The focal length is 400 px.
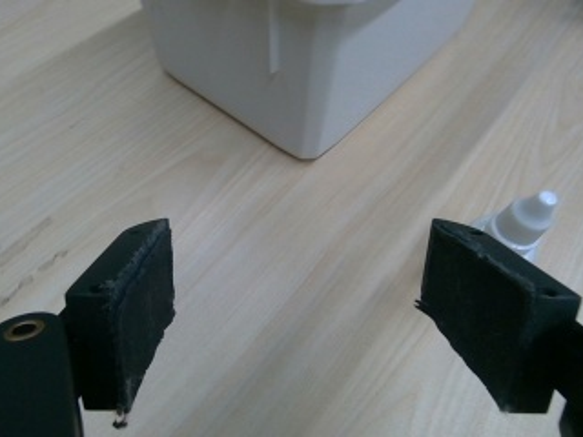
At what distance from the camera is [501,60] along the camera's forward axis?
0.34 meters

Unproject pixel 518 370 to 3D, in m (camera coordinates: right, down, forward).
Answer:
(0.041, 0.027, 0.074)

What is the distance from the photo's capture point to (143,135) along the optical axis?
0.27m

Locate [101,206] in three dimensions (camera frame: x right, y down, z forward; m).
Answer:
(-0.119, -0.007, 0.239)

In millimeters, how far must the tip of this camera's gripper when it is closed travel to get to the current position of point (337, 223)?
133

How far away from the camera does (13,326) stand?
6.1 centimetres

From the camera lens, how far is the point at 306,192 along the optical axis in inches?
10.02

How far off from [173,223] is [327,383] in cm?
12.5

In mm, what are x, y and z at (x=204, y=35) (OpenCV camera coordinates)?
(-51, -109, 231)

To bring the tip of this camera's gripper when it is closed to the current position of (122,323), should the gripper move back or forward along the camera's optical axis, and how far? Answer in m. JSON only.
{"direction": "back", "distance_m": 0.047}

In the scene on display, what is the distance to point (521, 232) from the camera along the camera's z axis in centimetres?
16.3

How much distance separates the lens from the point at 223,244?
0.23m

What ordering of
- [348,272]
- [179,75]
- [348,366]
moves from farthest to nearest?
[179,75]
[348,272]
[348,366]

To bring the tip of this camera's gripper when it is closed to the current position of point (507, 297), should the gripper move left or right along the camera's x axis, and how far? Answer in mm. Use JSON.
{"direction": "right", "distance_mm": 38}

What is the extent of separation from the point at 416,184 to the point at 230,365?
161 mm

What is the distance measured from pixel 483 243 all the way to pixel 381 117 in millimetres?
222

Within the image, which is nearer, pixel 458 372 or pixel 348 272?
pixel 458 372

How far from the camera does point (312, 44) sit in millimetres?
188

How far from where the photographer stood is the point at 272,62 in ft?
0.69

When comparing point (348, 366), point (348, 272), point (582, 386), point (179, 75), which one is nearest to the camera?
point (582, 386)

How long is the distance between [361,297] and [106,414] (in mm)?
140

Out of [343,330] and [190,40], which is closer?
[343,330]

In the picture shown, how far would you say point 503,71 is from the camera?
331 mm

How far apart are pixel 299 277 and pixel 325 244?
2.6 centimetres

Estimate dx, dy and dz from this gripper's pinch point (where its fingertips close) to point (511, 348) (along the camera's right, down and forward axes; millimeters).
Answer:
(38, 16, -39)

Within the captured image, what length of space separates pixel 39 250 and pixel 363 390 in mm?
196

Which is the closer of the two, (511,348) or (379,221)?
(511,348)
